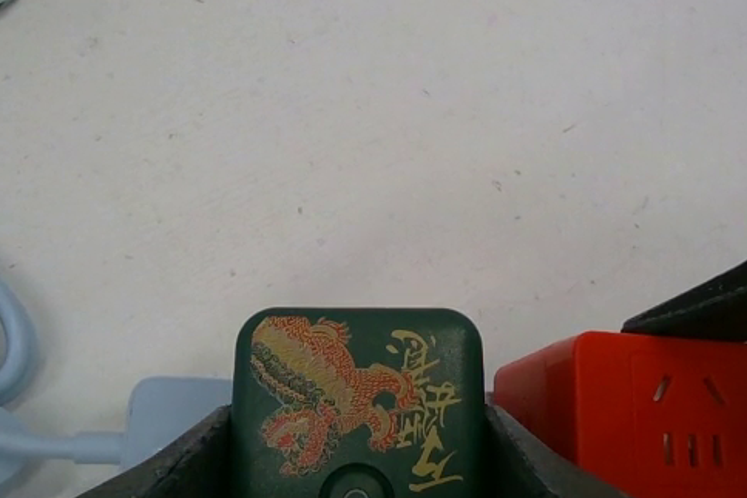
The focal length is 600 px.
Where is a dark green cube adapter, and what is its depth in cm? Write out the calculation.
Location: (357, 466)
Edges: (232, 437), (485, 437)
Span in the image = 485 - 232 = 253 px
Physical span: about 5.5 cm
Depth = focal length * physical span / span in the image = 600 * 5.5 / 253 = 13.0 cm
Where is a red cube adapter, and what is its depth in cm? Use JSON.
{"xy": [686, 423], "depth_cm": 14.0}
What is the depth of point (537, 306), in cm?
28.6
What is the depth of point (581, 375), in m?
0.140
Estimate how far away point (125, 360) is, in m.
0.242
